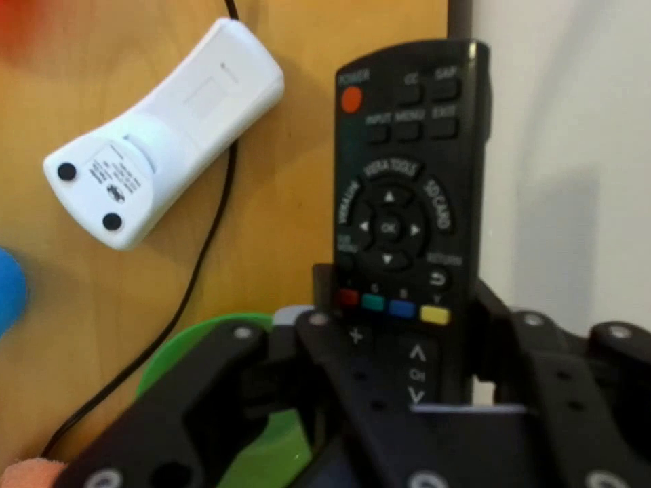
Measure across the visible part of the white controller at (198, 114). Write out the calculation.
True size: about 13.1 cm
Edges: (72, 216), (271, 56)
Apparent size = sqrt((271 - 72)^2 + (216 - 56)^2) = 255 px
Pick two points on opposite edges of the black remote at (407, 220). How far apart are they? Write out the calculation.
True size: about 4.4 cm
Edges: (334, 219), (480, 222)
Apparent size = sqrt((480 - 334)^2 + (222 - 219)^2) = 146 px
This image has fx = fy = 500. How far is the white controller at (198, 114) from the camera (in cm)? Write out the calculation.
Depth = focal length * true size / apparent size = 500 * 13.1 / 255 = 25.7 cm
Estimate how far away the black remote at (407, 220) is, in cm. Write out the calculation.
Depth = focal length * true size / apparent size = 500 * 4.4 / 146 = 15.1 cm
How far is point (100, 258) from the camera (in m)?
0.298
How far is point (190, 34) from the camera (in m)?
0.280
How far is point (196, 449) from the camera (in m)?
0.092
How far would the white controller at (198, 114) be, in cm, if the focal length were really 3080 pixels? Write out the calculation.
Depth = focal length * true size / apparent size = 3080 * 13.1 / 255 = 158.2 cm
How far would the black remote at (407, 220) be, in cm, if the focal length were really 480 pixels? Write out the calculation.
Depth = focal length * true size / apparent size = 480 * 4.4 / 146 = 14.5 cm
